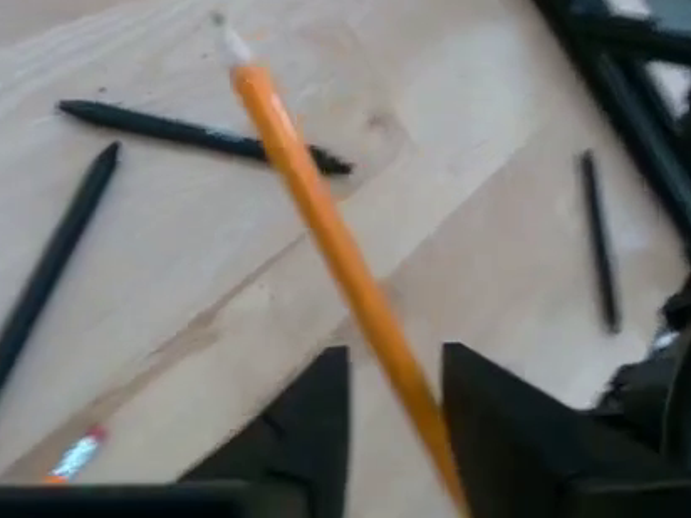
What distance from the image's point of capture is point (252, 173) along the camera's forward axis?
0.891ft

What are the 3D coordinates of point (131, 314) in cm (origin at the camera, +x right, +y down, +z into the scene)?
(-8.9, 2.3, 22.5)

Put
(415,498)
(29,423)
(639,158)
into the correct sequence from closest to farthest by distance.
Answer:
(29,423) < (415,498) < (639,158)

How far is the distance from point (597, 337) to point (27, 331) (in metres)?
0.347

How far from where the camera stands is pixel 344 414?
0.280ft

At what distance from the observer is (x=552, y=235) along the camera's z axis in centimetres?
38.2

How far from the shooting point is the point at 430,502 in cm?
27.6

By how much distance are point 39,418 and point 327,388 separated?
16.5 cm

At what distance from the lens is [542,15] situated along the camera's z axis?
444 mm

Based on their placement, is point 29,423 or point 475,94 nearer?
point 29,423

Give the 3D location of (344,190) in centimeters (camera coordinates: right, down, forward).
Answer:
(-0.1, -3.7, 29.8)

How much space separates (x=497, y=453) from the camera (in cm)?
7.6

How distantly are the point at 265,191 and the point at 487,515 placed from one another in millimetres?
214

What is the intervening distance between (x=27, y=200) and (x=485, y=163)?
269 millimetres

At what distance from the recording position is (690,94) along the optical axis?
22.6 cm

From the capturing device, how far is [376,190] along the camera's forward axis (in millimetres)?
310

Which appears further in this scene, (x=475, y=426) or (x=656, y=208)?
(x=656, y=208)

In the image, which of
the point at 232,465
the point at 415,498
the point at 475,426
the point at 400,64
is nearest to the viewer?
the point at 232,465

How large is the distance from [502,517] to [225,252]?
0.652ft

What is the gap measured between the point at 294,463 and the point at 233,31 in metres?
0.271

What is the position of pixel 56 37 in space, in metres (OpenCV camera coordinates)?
(-0.128, -0.098, 0.238)

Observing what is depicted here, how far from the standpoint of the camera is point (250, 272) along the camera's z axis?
0.845 ft

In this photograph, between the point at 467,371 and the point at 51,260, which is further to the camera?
the point at 51,260
